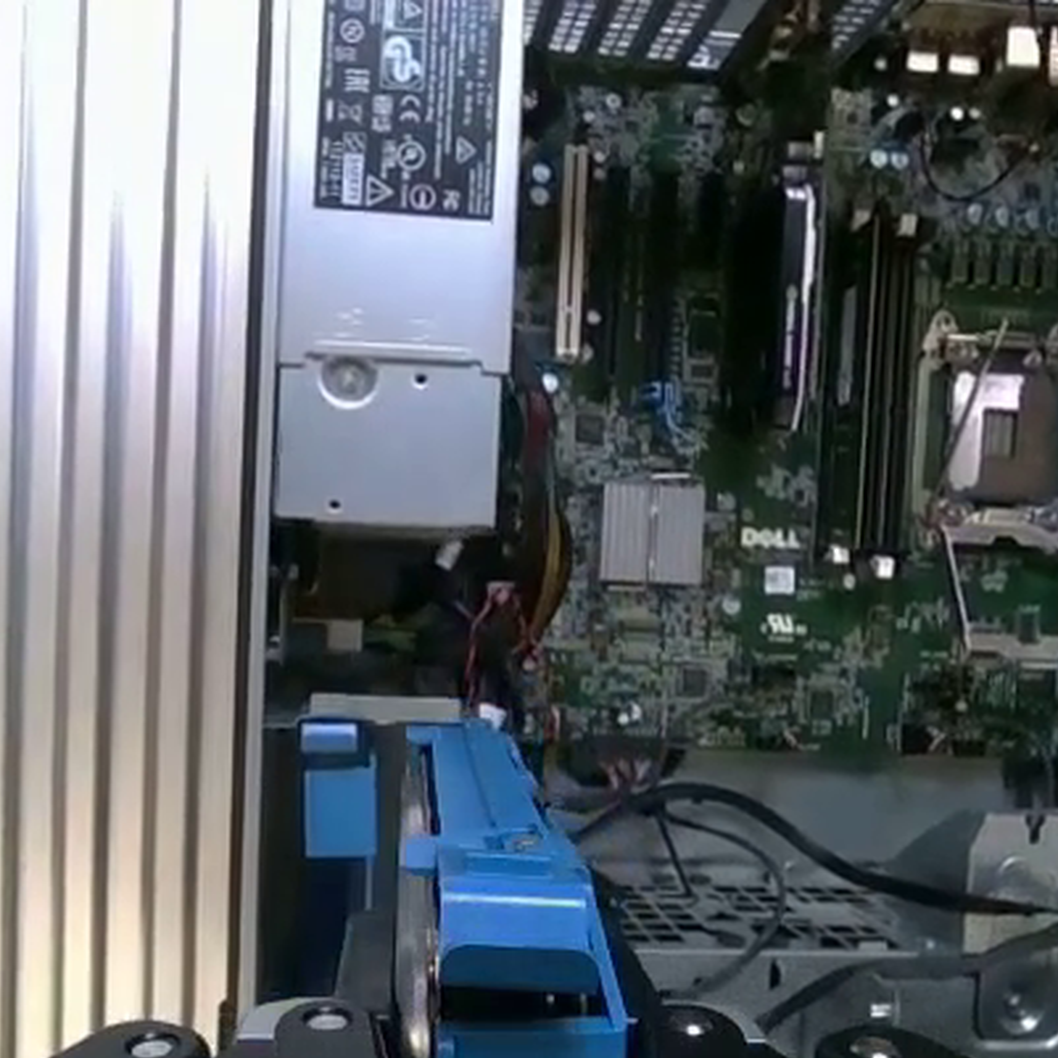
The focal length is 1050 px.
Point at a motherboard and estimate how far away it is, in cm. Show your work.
Position in the image: (890, 552)
Opposite edges: (841, 752), (870, 88)
Span in pixels = √((870 - 841)² + (752 - 88)²) = 665 px
True span ≈ 28.3 cm
Depth = focal length × true span / span in pixels = 1050 × 28.3 / 665 = 44.7 cm
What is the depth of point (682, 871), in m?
0.455
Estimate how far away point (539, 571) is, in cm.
37.9
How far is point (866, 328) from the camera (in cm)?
43.9
